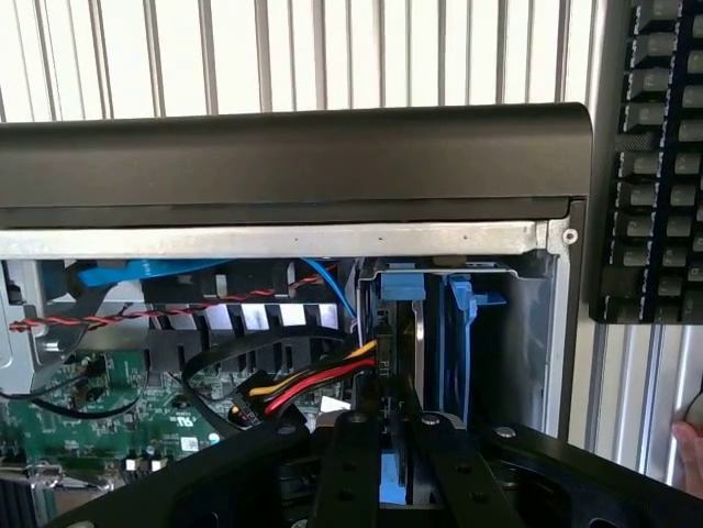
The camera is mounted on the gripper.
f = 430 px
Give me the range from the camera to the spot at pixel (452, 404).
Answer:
8.3 inches
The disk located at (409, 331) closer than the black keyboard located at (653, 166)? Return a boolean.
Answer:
true
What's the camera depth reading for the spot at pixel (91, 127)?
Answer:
5.9 inches
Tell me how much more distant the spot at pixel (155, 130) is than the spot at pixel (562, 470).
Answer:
2.3 inches
